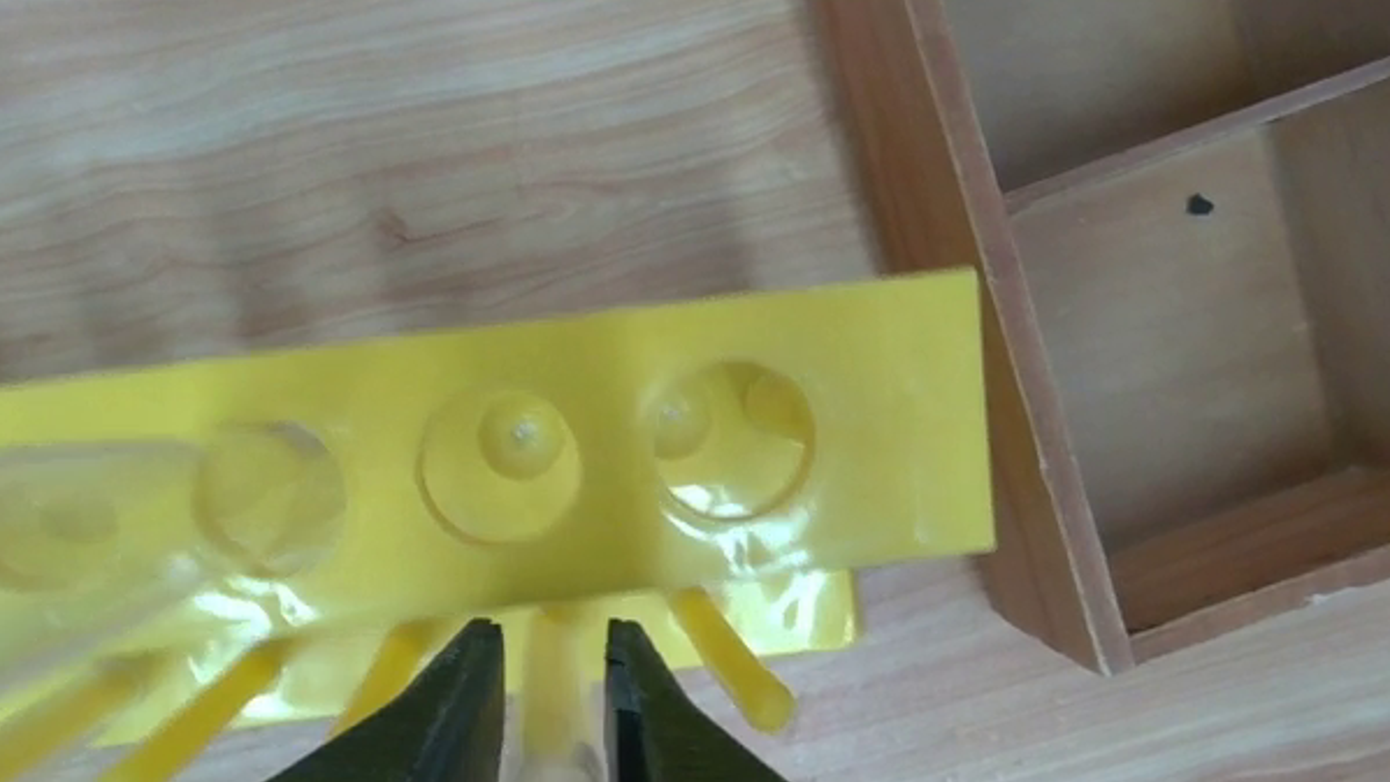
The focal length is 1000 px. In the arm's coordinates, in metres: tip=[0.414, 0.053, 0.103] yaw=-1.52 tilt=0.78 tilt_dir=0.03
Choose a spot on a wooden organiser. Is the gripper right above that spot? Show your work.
Wooden organiser: at (1242, 161)
Where the gripper would land: (555, 642)
Offset right in the image: about 0.149 m
Offset up in the image: about 0.091 m
Image right, in the arm's axes = (cos(yaw), sin(yaw)) = (cos(-1.52), sin(-1.52)) = (0.051, -0.999)
Image up, in the arm's axes = (-sin(yaw), cos(yaw)) = (0.999, 0.051)
Move = offset right * image right + offset up * image up = 0.149 * (0.051, -0.999) + 0.091 * (0.999, 0.051) = (0.099, -0.144) m
Target = tip + move = (0.414, 0.053) + (0.099, -0.144) = (0.513, -0.091) m
Distance to move = sqrt(0.099^2 + (-0.144)^2) = 0.175 m
Lined up (within 0.02 m)? 0.175 >= 0.02, so no
